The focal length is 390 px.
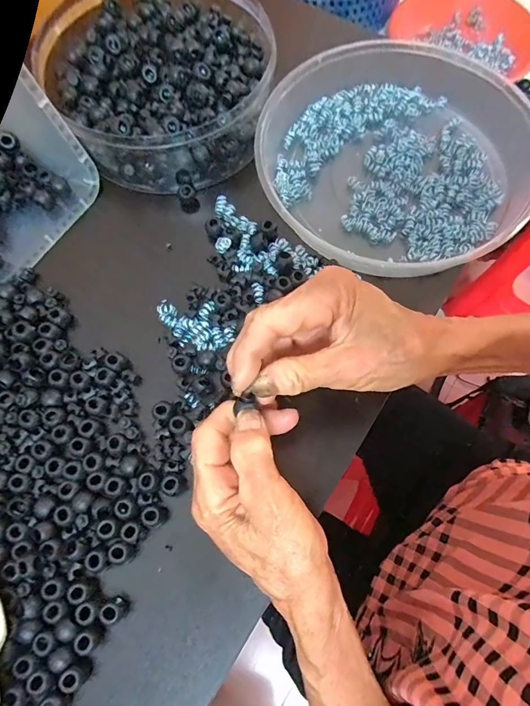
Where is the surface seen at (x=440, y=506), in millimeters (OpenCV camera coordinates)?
(184, 161, 376)

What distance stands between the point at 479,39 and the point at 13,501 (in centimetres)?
78.7

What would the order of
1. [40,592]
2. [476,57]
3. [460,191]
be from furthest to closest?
[476,57] → [460,191] → [40,592]

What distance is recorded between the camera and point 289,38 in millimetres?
480

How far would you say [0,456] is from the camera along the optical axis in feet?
0.915

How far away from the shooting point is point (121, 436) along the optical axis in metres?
0.279

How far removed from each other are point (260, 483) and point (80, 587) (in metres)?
0.148

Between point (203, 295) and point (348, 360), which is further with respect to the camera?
point (203, 295)

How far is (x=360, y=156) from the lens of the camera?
1.209 ft

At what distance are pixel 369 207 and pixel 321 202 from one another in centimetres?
4.4

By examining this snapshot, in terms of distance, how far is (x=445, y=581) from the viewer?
286 millimetres

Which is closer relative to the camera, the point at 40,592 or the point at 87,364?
the point at 40,592

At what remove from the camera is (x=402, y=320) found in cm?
20.9

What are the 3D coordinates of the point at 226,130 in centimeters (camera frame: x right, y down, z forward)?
(-2.9, -17.8, 34.1)

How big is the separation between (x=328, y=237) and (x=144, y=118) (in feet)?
0.608

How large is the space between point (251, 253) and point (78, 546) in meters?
0.248

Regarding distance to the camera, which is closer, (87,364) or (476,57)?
(87,364)

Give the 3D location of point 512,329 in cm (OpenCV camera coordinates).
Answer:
(15.1, -1.3, 22.7)

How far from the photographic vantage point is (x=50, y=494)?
26.5cm

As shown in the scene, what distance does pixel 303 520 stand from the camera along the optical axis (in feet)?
0.647

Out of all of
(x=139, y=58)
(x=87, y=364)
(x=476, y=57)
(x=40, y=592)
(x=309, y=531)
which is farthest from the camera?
(x=476, y=57)

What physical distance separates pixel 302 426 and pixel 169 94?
0.299 metres

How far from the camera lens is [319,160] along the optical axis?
14.34 inches
